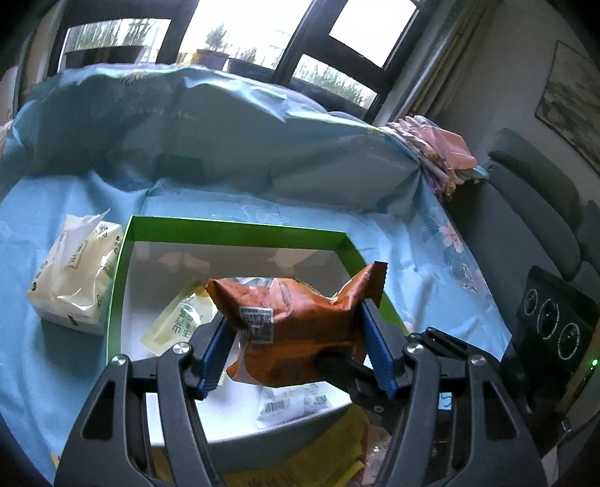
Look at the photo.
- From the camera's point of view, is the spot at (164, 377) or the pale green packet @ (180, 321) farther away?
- The pale green packet @ (180, 321)
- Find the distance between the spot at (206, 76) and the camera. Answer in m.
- ~0.356m
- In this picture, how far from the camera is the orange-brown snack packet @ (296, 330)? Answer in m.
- ~0.091m
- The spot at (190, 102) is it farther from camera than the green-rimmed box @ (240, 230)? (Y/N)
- Y
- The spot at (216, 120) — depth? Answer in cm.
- ~37.5cm
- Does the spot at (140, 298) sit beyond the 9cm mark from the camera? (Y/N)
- Y
